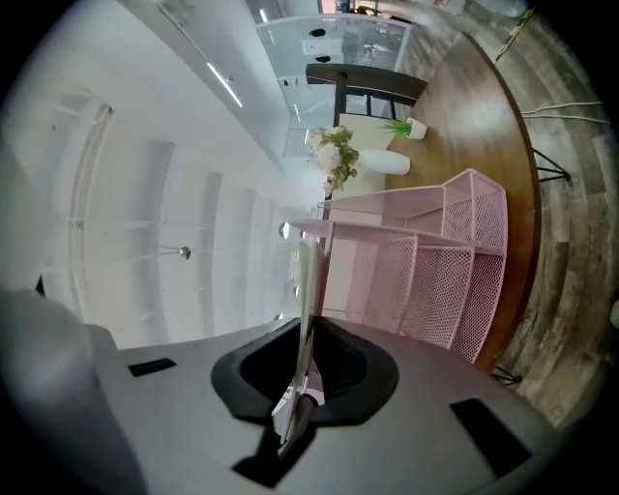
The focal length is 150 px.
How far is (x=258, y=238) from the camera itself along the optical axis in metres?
4.801

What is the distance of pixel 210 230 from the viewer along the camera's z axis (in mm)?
2950

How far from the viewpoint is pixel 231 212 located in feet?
11.639

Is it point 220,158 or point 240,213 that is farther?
point 240,213

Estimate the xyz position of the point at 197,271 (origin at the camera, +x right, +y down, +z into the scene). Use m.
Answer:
(-2.369, 0.586, 2.687)

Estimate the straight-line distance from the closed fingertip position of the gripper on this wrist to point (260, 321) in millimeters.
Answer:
5860

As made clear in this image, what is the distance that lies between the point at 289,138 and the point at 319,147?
388.9 centimetres

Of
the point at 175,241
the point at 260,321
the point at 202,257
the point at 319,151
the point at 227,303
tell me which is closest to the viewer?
the point at 319,151

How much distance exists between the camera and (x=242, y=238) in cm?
409.1

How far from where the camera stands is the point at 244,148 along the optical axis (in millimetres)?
1962

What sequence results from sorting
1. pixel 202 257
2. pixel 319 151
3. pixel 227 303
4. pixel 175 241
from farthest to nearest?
pixel 227 303 → pixel 202 257 → pixel 175 241 → pixel 319 151

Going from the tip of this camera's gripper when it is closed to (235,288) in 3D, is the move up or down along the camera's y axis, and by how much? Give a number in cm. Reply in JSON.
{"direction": "down", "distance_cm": 126.2}

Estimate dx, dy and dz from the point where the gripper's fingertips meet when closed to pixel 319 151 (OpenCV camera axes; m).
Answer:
(0.041, -0.316, 0.265)

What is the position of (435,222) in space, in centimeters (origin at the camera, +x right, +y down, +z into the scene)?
(28.5, -4.7, 26.2)

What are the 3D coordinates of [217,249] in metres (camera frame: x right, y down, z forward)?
(-2.201, 0.142, 3.216)

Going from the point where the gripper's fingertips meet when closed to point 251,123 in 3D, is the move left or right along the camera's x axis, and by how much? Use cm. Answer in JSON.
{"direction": "left", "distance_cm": 78.1}

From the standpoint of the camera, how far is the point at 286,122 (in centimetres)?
318.4

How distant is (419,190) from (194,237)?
3415mm

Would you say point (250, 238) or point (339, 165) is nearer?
point (339, 165)

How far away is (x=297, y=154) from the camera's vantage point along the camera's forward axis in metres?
3.342

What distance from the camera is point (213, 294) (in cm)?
315.5

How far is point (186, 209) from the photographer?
7.332 ft

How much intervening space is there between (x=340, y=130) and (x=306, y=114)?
4.084m

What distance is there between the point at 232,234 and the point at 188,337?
2754 mm

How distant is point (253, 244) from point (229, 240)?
1.056m

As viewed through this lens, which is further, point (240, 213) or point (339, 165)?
point (240, 213)

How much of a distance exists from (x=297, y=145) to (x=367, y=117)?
331.0 centimetres
